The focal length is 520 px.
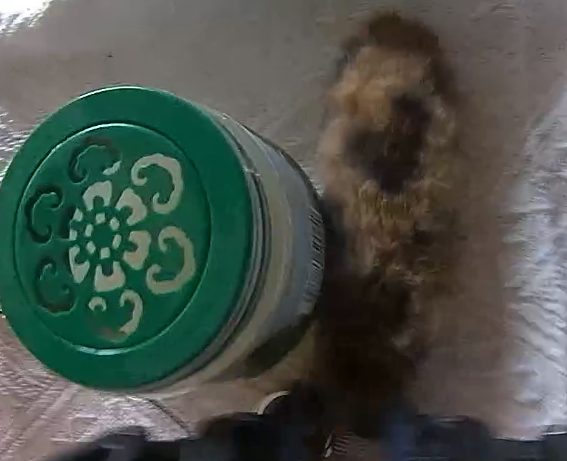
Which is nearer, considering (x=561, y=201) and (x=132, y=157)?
(x=132, y=157)

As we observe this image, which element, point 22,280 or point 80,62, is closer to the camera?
point 22,280

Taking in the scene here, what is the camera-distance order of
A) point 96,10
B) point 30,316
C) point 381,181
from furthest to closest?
1. point 96,10
2. point 381,181
3. point 30,316

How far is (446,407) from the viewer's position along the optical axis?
171mm

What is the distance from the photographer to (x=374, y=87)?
16.2cm

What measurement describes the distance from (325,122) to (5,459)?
20.5cm

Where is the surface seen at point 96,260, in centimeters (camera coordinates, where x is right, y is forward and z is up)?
(-4.2, 11.2, -0.6)

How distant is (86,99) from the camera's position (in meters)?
0.116

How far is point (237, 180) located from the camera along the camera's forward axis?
0.358 feet

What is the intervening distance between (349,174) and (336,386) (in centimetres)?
7.0

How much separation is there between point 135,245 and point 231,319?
2.7 cm

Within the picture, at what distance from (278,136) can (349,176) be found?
40 mm

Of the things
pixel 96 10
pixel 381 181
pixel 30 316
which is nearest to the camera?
pixel 30 316

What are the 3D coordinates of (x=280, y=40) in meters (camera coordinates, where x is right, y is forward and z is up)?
(-0.002, 0.187, 0.072)

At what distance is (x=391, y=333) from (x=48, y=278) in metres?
0.103

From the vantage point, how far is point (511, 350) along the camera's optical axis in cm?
16.9

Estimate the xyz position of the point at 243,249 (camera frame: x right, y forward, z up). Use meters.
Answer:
(-0.008, 0.107, -0.004)

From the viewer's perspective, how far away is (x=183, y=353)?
10.7cm

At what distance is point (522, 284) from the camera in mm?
171

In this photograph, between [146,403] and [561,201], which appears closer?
[561,201]

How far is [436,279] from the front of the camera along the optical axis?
0.537 ft

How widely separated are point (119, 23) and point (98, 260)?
0.121 m

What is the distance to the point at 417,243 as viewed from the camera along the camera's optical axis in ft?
0.517
